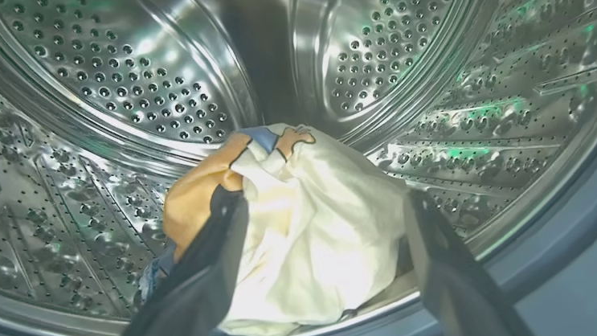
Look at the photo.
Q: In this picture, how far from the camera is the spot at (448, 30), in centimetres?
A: 34.0 centimetres
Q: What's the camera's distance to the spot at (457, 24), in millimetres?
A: 332 millimetres
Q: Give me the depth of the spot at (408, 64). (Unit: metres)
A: 0.365 metres
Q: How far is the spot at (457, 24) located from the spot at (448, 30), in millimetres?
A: 10 millimetres
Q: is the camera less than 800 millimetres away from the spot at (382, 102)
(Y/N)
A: Y
